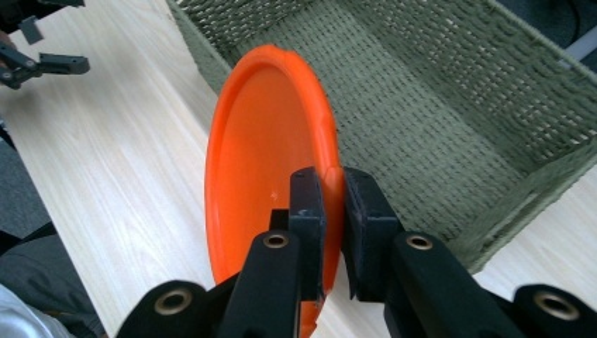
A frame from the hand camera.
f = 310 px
**quick q: the spot at pixel (x=180, y=228) under 20 cm from the cam? Answer yes or no.**
No.

**Which has the larger depth value, the spot at pixel (x=532, y=217) or the spot at pixel (x=448, y=195)?**
The spot at pixel (x=448, y=195).

**What is the Euclidean distance between the spot at pixel (x=444, y=230) and the spot at pixel (x=409, y=323) (centimetres)?**
31.6 cm.

**Which is further off, the spot at pixel (x=59, y=75) or the spot at pixel (x=409, y=323)?**
The spot at pixel (x=59, y=75).

